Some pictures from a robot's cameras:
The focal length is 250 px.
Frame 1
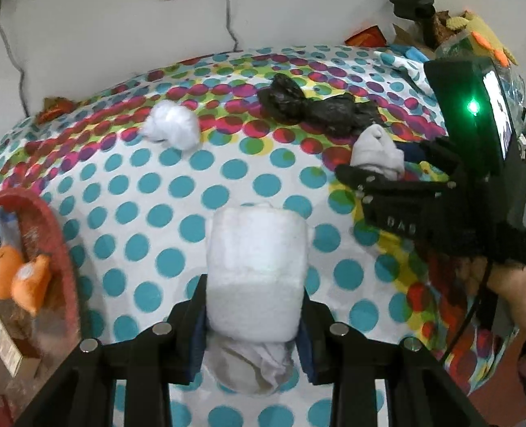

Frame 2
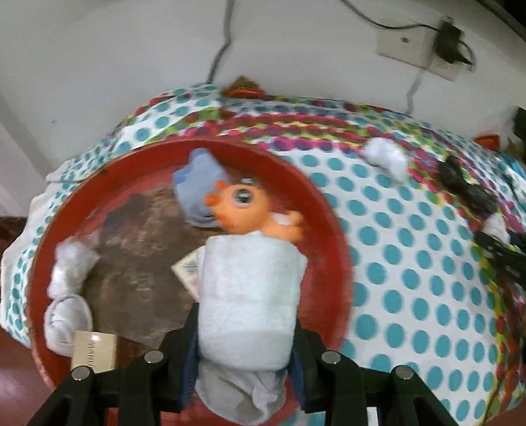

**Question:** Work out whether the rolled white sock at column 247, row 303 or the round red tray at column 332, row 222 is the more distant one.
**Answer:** round red tray

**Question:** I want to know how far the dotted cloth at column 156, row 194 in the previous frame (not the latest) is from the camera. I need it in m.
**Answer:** 0.212

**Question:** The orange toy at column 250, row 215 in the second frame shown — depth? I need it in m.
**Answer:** 0.193

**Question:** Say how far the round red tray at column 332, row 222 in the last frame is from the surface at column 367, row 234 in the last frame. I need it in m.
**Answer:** 0.066

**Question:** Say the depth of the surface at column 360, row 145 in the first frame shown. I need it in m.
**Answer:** 0.203

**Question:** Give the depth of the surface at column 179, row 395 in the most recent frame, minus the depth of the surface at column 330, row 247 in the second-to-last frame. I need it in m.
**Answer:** -0.132

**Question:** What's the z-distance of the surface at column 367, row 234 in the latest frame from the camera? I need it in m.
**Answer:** 0.255

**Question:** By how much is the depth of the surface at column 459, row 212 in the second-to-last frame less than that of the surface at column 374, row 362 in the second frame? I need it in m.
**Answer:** 0.070

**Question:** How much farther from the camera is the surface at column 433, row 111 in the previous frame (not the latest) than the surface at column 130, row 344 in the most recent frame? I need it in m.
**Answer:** 0.115

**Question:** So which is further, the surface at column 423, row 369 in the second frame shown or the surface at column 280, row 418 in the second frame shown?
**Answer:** surface at column 423, row 369 in the second frame shown

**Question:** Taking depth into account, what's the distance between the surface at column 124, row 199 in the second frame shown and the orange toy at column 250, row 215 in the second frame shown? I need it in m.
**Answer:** 0.184

